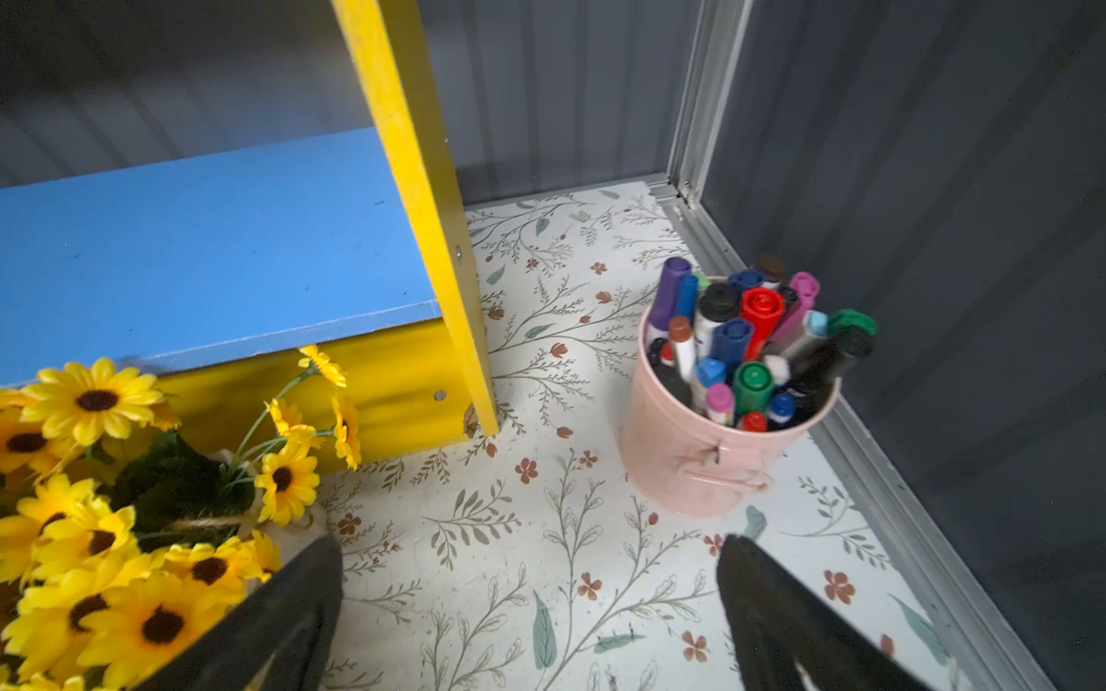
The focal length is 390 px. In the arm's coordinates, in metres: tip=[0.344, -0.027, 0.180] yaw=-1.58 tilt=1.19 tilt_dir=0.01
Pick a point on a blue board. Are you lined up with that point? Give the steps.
Blue board: pixel (220, 257)
Spot straight below the gripper: (554, 646)
Error right in the image ≈ -0.184 m
Error up in the image ≈ 0.153 m
Image right, in the arm's axes = (cos(yaw), sin(yaw)) = (cos(-1.58), sin(-1.58)) = (-0.009, -1.000)
Image up, in the arm's axes = (-sin(yaw), cos(yaw)) = (1.000, -0.009)
Move = error right × image right + error up × image up = -0.184 × (-0.009, -1.000) + 0.153 × (1.000, -0.009) = (0.155, 0.183) m
Goal = tip + move = (0.344, -0.027) + (0.155, 0.183) = (0.499, 0.156) m
Length of the move = √(0.155² + 0.183²) = 0.240 m
Lined up (within 0.02 m)? 0.240 ≥ 0.02, so no
